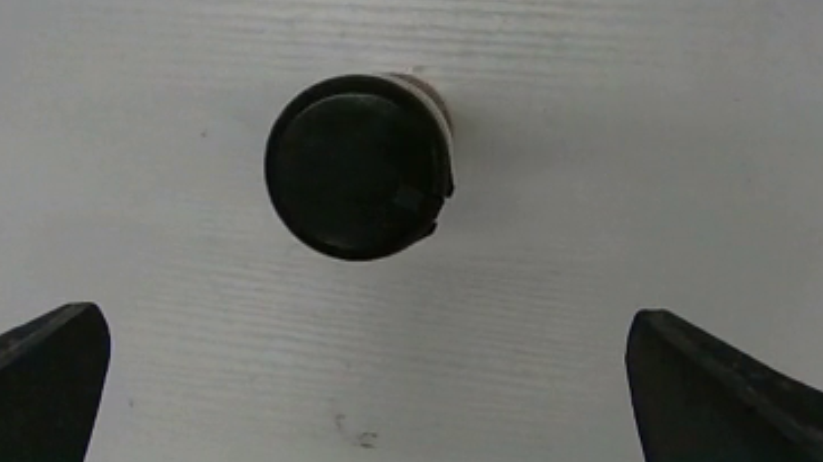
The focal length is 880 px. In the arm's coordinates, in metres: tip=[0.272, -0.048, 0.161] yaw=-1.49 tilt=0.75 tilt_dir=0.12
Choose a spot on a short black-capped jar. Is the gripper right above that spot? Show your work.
Short black-capped jar: pixel (359, 147)
Spot straight below the gripper: (380, 274)
Gap right in the image ≈ -0.005 m
Gap up in the image ≈ 0.027 m
Image right, in the arm's axes = (cos(yaw), sin(yaw)) = (cos(-1.49), sin(-1.49)) = (0.081, -0.997)
Image up, in the arm's axes = (-sin(yaw), cos(yaw)) = (0.997, 0.081)
Move = gap right · image right + gap up · image up = -0.005 · (0.081, -0.997) + 0.027 · (0.997, 0.081) = (0.027, 0.007) m
New position = tip + move = (0.272, -0.048) + (0.027, 0.007) = (0.299, -0.041) m
Distance to move = √(0.027² + 0.007²) = 0.028 m
Lined up (within 0.02 m)? 0.028 ≥ 0.02, so no
